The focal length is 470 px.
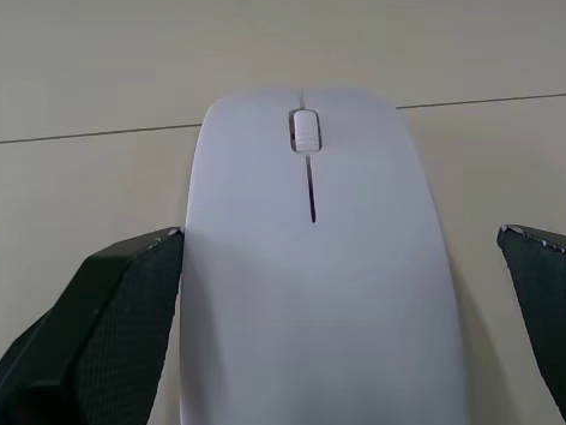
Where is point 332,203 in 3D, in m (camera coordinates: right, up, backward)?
(0.011, 0.002, -0.104)

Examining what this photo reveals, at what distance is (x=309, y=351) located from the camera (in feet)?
0.283

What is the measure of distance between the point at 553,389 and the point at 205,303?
6.5 cm

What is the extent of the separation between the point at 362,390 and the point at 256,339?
0.021 m

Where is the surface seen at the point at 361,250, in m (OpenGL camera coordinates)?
(0.017, -0.008, -0.098)

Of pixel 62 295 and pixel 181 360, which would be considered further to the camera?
pixel 181 360

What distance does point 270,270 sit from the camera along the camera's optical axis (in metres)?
0.095

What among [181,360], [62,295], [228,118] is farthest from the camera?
[228,118]

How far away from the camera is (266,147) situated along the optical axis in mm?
115

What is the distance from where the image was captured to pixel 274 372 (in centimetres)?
8.4

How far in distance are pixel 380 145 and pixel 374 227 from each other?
25 mm

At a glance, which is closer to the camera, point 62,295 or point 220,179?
point 62,295

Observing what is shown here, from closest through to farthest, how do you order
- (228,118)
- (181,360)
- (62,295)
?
(62,295) → (181,360) → (228,118)

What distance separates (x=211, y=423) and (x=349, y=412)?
0.024 metres

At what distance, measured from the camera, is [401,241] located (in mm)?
100

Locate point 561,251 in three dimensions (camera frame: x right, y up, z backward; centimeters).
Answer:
(4.7, -0.7, -7.5)

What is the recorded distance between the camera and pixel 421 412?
0.273 ft

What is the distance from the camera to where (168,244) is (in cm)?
9.1

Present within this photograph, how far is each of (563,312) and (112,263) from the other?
0.073m

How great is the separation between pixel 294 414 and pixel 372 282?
0.029m

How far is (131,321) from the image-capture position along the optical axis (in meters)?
0.073

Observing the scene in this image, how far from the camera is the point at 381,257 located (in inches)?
3.82
